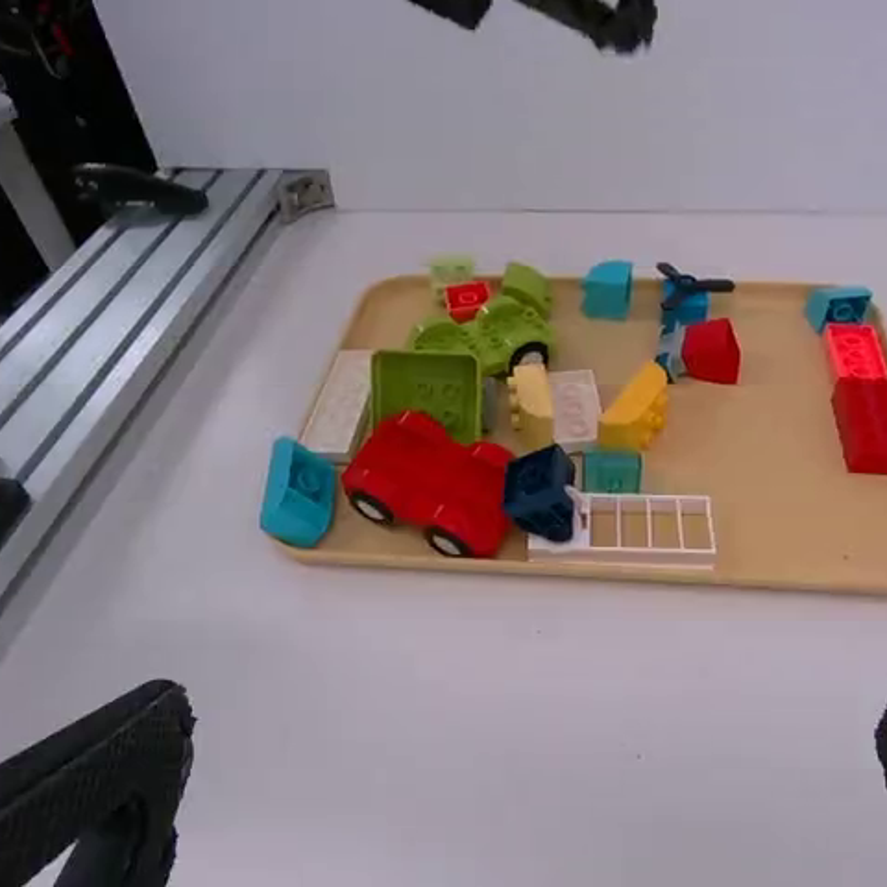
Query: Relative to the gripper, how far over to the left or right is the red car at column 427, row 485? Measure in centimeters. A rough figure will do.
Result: I'd say 6 centimeters left.
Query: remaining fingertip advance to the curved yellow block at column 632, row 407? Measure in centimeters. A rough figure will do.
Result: It's 32 centimeters.
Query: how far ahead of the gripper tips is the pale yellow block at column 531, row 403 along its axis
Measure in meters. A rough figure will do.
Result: 0.33 meters forward.
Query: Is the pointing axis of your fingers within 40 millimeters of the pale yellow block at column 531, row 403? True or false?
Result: False
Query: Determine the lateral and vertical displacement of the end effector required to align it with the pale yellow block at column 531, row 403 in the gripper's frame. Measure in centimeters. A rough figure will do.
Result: Move the gripper 1 centimeter left and 9 centimeters down.
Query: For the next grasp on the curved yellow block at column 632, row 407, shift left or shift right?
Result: Right, that's it.
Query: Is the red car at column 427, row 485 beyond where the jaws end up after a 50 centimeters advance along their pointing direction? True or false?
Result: False
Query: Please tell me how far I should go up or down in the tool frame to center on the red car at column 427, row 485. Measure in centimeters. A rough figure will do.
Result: The TCP, moving up or down in the gripper's frame to center on the red car at column 427, row 485, needs to go 11 centimeters down.
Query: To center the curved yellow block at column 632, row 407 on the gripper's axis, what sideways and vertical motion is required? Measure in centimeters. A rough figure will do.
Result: You'd move 5 centimeters right and 9 centimeters down.
